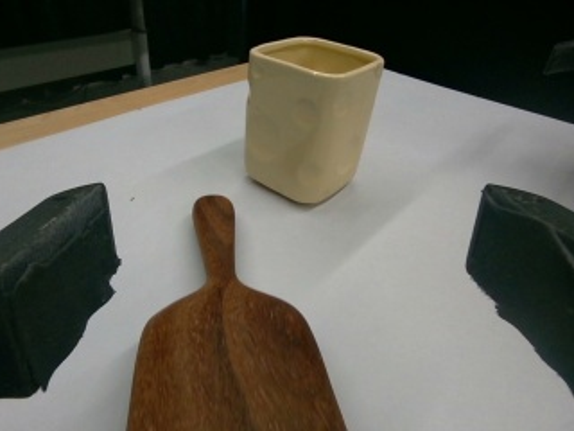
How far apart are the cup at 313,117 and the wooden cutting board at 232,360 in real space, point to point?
0.174m
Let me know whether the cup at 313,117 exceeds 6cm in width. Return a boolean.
true
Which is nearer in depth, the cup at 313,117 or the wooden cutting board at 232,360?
the wooden cutting board
